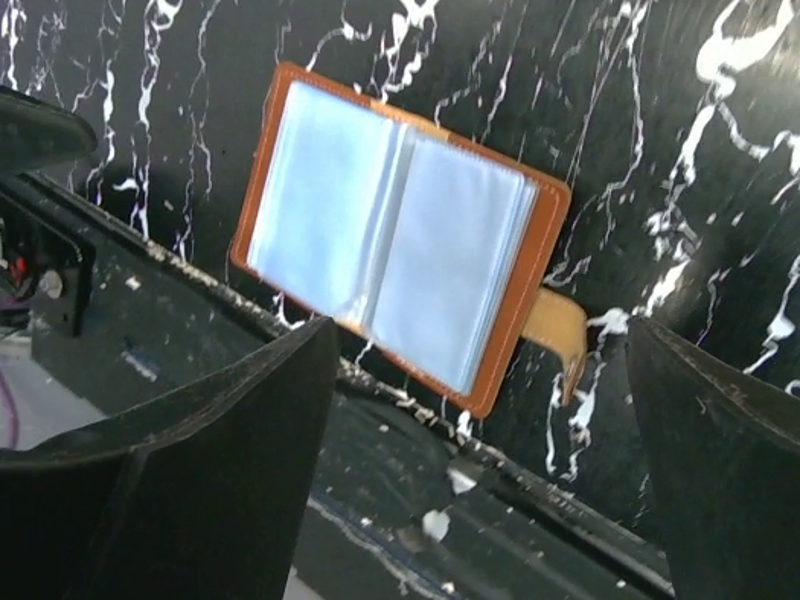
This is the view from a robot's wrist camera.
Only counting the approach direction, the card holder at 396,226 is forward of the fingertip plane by 9.0cm.
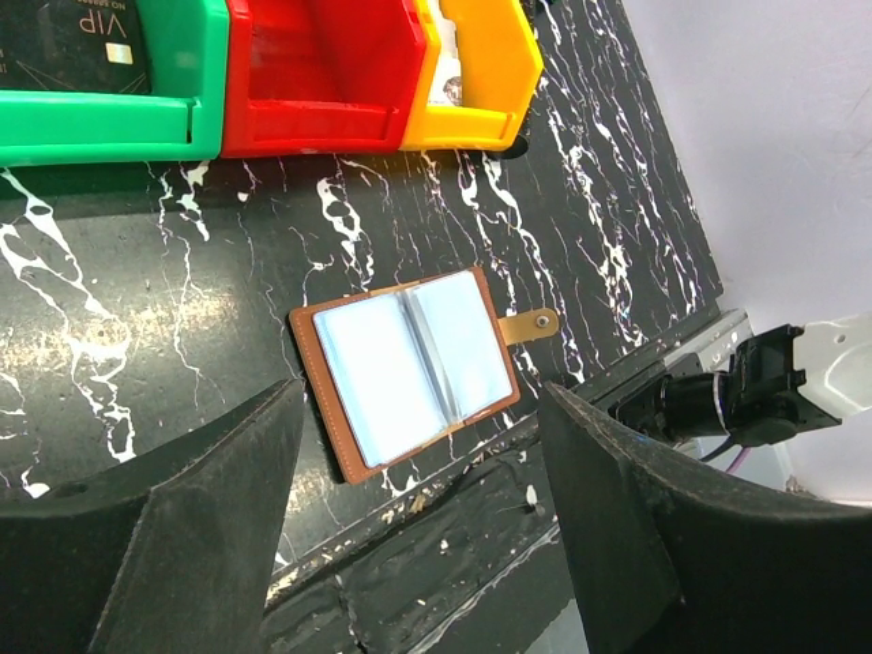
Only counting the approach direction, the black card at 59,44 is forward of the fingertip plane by 17.5cm.
